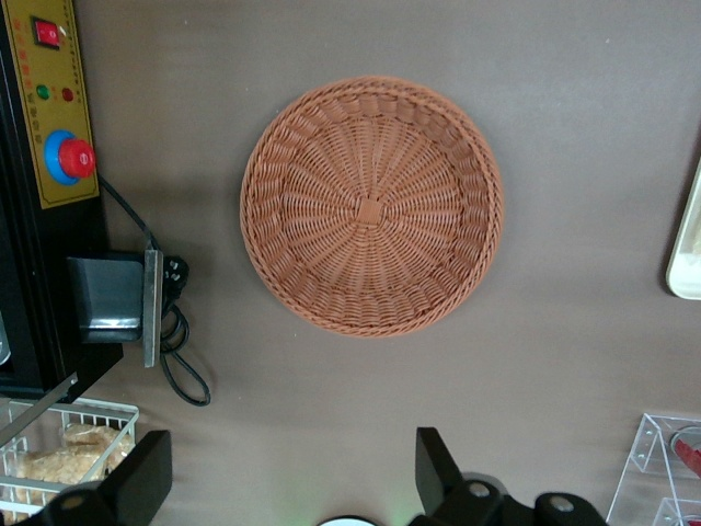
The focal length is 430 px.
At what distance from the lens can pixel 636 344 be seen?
1.840 feet

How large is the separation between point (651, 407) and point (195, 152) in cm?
69.6

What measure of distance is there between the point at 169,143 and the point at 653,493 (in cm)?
83.7

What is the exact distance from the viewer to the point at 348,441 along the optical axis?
25.02 inches

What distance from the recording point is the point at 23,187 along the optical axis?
1.339ft

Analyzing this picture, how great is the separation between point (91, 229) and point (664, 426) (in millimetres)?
809

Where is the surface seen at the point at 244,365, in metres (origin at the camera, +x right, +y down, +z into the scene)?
(-0.155, 0.138, 0.605)

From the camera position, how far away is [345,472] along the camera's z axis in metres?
0.65

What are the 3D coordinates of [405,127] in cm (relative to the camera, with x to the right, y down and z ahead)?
(5.9, -15.8, 47.8)

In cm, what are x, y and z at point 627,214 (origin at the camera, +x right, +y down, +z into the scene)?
(33.0, -6.5, 50.9)

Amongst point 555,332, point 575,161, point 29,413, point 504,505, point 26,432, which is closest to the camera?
point 504,505

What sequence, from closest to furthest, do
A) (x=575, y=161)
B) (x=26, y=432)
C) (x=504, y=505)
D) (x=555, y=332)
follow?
(x=504, y=505)
(x=575, y=161)
(x=555, y=332)
(x=26, y=432)

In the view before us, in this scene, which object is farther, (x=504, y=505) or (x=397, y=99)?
(x=397, y=99)

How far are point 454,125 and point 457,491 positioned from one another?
0.39 m

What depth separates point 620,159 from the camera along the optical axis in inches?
19.32

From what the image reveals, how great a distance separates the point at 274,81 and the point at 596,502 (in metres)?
0.75

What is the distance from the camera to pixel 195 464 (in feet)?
2.19

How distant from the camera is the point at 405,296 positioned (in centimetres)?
53.2

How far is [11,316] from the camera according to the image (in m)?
0.44

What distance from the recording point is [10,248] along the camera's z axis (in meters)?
0.41

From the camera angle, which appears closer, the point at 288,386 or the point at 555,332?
the point at 555,332

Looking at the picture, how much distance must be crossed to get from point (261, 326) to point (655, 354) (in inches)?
20.94

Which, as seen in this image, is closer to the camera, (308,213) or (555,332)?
(308,213)
